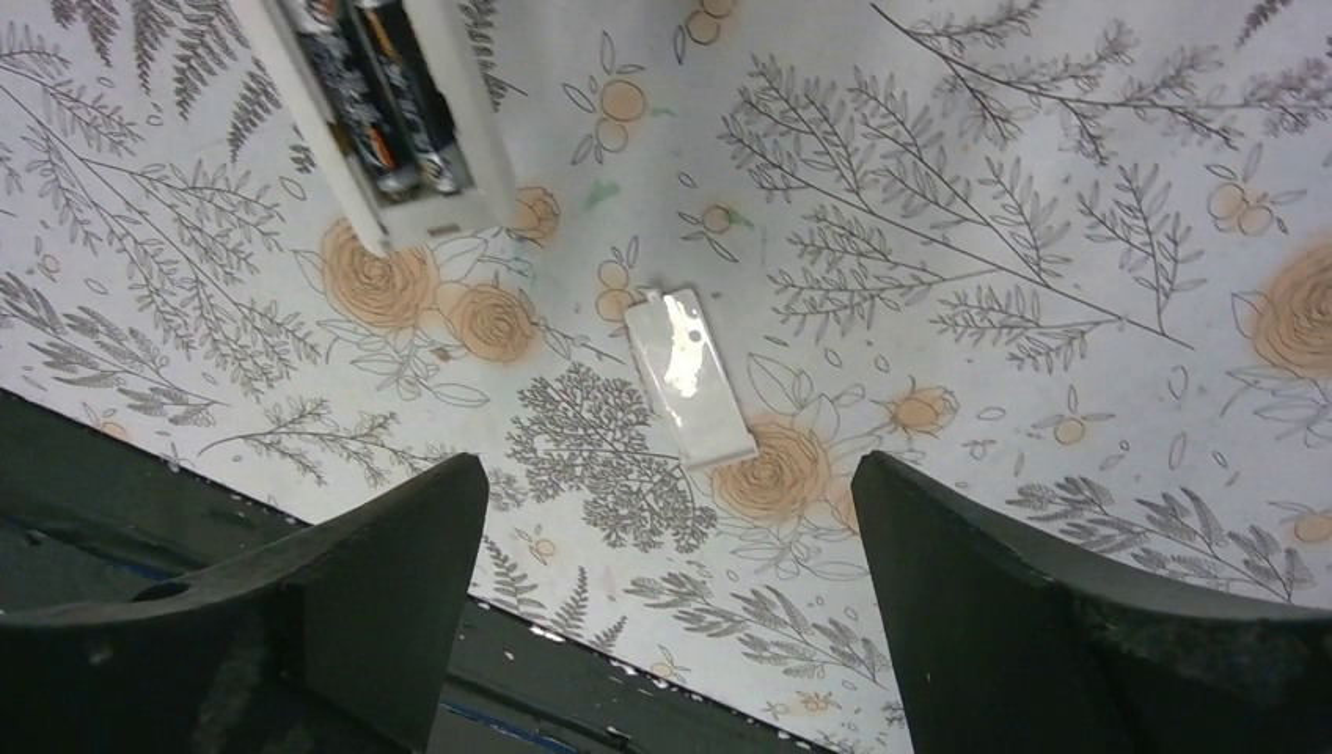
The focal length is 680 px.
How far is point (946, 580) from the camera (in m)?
0.10
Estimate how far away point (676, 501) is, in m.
0.25
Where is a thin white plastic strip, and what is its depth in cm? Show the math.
Pixel: (687, 380)
Opposite edges: (651, 292), (720, 464)
Size in pixels = sqrt((720 - 651)^2 + (464 - 292)^2) = 185 px
Real size ≈ 6.5 cm
Distance = focal length * real size / size in pixels = 680 * 6.5 / 185 = 23.9 cm
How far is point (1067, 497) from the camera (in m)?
0.23
